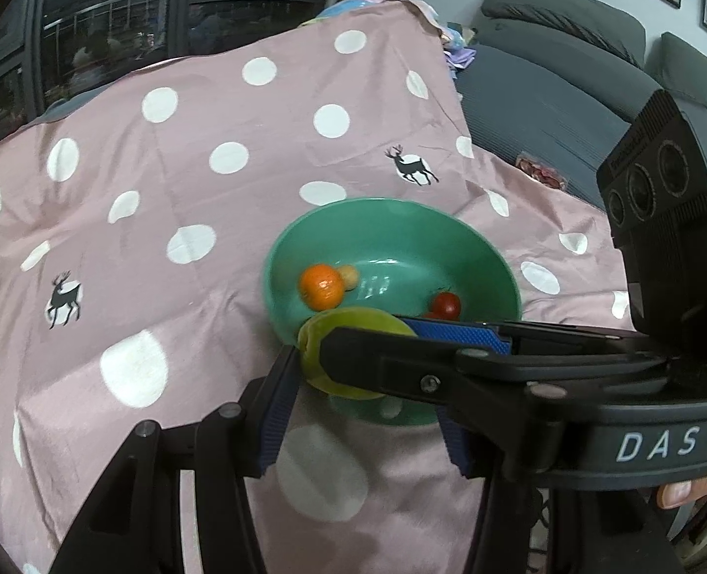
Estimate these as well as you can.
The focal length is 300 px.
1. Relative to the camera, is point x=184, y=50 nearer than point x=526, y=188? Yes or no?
No.
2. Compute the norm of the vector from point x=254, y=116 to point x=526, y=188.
Roughly 21.9 inches.
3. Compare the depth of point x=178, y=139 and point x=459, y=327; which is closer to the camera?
Point x=459, y=327.
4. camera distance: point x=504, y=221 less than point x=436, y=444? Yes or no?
No.
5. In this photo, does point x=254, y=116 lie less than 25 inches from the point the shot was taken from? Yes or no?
Yes.
